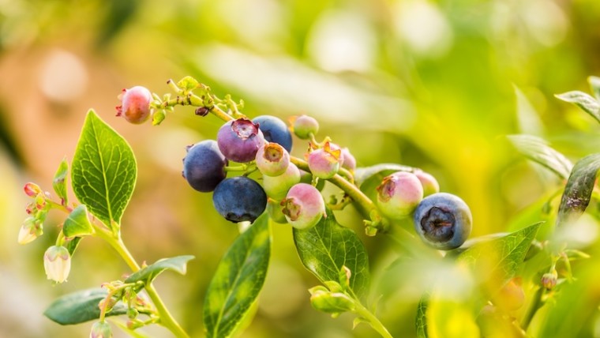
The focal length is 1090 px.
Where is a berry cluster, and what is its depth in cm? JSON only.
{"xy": [300, 184], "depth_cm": 26.0}
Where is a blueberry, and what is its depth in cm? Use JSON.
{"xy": [443, 221], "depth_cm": 26.4}
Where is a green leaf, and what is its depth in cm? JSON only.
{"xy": [103, 170], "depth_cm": 27.8}
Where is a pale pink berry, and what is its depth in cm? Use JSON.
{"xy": [399, 194], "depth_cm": 26.8}
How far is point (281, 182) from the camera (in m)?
0.262
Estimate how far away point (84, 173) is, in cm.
27.8
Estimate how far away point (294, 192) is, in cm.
25.7
